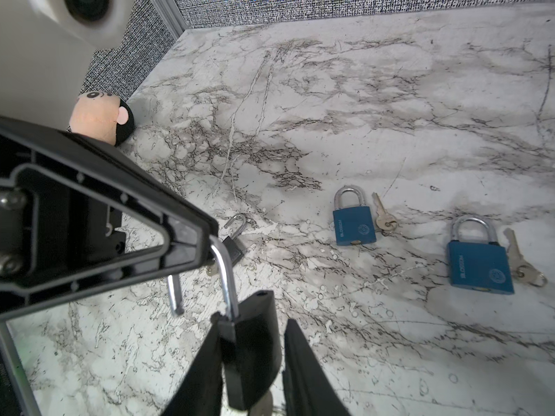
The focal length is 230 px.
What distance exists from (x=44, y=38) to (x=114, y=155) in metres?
0.049

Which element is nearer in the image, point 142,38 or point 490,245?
point 490,245

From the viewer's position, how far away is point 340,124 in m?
0.321

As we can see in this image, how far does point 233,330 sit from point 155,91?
597 millimetres

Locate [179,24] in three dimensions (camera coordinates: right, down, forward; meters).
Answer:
(-0.287, -0.502, 0.637)

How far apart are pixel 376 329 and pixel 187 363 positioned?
0.192m

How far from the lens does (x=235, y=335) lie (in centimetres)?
8.1

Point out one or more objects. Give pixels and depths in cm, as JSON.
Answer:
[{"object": "padlock", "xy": [248, 360], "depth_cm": 8.4}, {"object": "shackle", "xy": [222, 273], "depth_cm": 8.5}]

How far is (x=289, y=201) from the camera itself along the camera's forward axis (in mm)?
293

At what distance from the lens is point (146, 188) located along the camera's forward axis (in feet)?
0.258

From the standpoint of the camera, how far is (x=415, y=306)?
215mm

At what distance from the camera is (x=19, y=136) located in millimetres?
67

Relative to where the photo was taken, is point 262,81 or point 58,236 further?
point 262,81

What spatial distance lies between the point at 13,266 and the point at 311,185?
26.1 cm

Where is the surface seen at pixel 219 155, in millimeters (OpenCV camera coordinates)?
(-95, -80, 365)

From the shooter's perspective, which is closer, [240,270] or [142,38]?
[240,270]

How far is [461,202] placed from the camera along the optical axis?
0.240 meters

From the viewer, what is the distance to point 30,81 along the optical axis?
0.283ft
